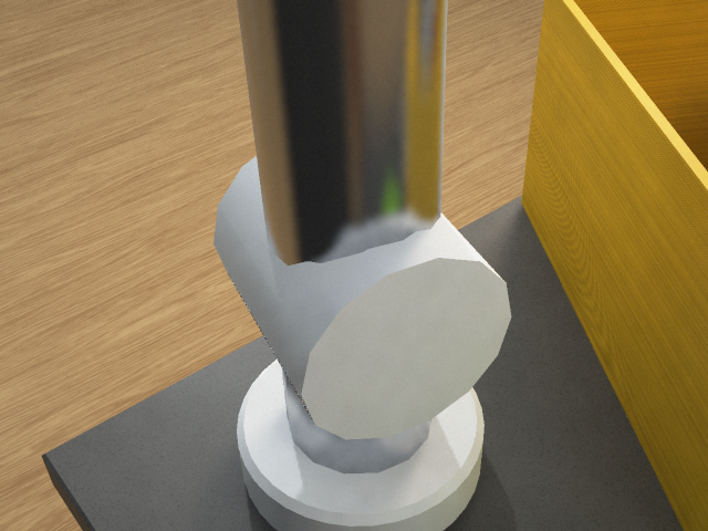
**Roughly how much farther back than pixel [123, 382] is pixel [508, 32]?**
approximately 0.950 m

**Compute the depth of pixel [399, 465] in camera coordinates.**
approximately 0.460 m

**Give me the depth of pixel [458, 111].**
approximately 2.281 m

**Pixel [621, 320] and pixel [322, 436]: which is further from the camera?**
pixel [621, 320]

